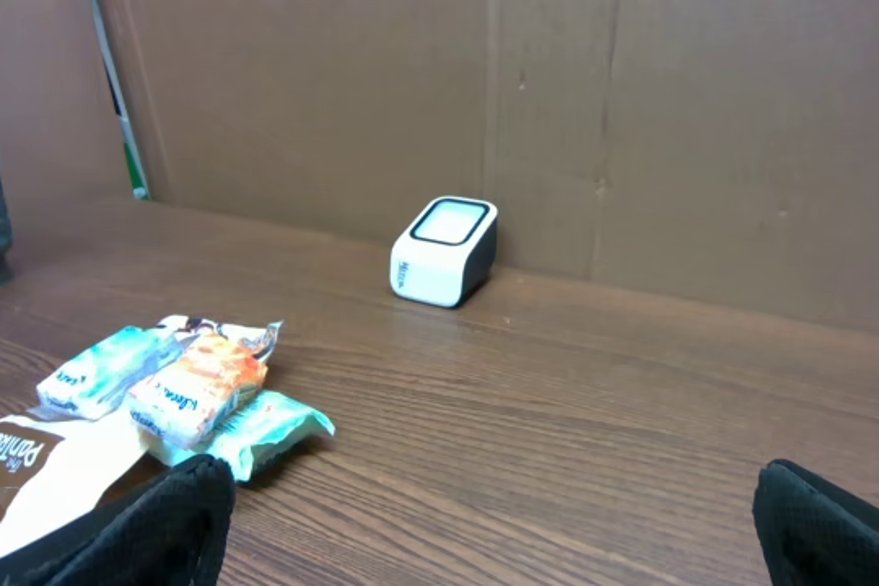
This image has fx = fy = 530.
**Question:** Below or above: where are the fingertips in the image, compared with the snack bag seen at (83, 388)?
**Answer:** below

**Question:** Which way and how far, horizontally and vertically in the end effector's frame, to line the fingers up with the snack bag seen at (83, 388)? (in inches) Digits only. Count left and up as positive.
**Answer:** [+10.8, -5.0]

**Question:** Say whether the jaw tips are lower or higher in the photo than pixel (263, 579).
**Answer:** higher

